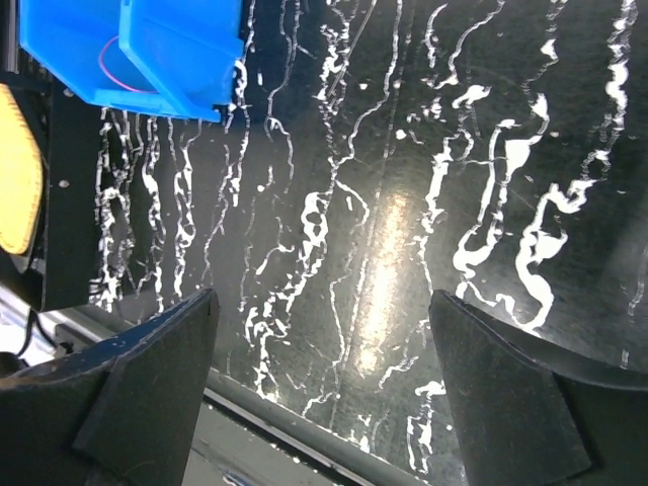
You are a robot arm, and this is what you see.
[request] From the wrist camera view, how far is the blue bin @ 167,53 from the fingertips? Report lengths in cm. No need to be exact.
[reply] roughly 25 cm
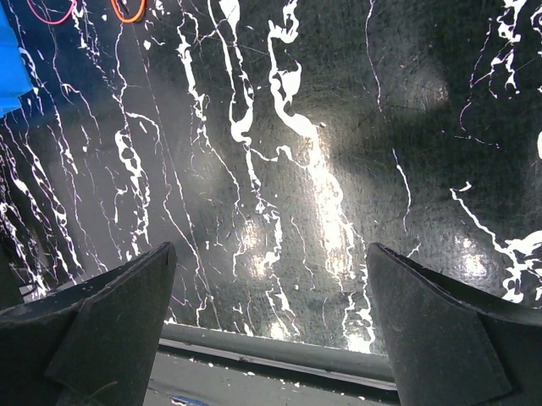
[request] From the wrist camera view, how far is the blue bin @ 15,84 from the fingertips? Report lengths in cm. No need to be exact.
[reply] roughly 34 cm
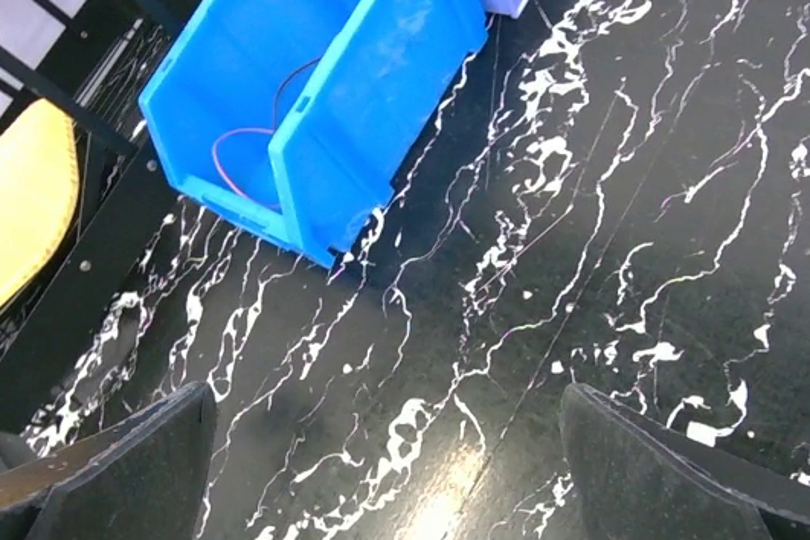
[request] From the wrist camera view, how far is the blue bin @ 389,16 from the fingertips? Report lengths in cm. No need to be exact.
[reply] roughly 29 cm
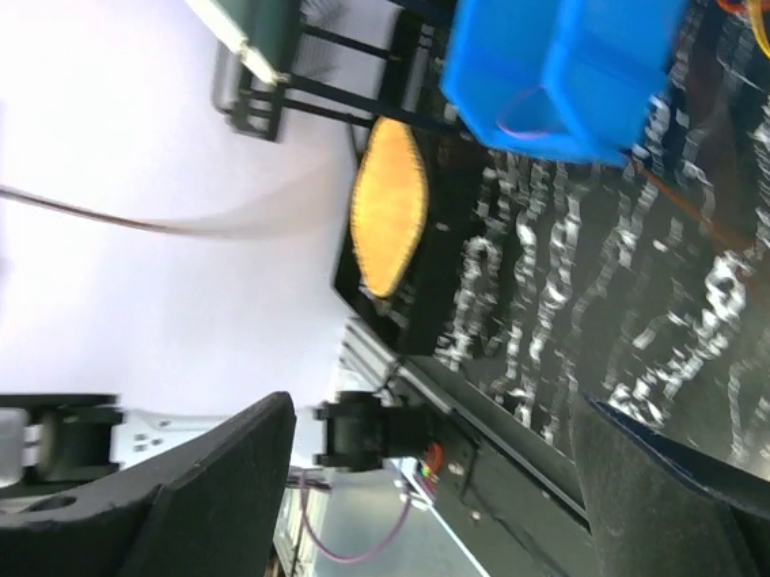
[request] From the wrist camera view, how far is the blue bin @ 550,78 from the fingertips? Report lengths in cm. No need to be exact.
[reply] roughly 29 cm
